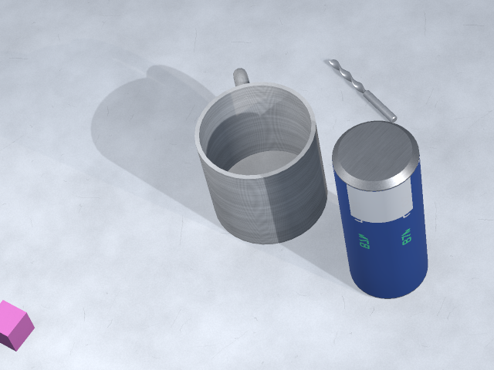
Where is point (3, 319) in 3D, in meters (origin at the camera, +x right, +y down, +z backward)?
(-0.165, 0.091, -0.948)

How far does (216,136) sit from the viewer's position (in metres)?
0.979

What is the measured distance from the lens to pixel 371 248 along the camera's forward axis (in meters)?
0.885

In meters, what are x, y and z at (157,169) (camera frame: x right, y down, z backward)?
(-0.066, -0.012, -1.031)

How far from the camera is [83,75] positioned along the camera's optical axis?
1095mm

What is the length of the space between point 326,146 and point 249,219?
10.1 cm

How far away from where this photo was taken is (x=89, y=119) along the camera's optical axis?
3.505 feet

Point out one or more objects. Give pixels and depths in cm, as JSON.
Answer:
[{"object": "block", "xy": [14, 325], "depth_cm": 94.4}, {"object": "mug", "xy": [261, 146], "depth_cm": 101.5}]

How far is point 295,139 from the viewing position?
99.8 cm

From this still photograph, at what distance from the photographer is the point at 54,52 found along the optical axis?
111.4 centimetres

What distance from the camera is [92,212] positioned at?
40.01 inches

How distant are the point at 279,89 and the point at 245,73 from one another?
0.122 feet

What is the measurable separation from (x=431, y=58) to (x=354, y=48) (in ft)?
0.197

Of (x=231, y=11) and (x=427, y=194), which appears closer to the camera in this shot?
(x=427, y=194)

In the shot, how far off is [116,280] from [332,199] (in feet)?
0.534

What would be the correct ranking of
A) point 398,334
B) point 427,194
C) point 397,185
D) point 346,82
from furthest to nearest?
point 346,82
point 427,194
point 398,334
point 397,185

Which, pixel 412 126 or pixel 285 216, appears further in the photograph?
pixel 412 126

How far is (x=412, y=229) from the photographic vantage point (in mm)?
878
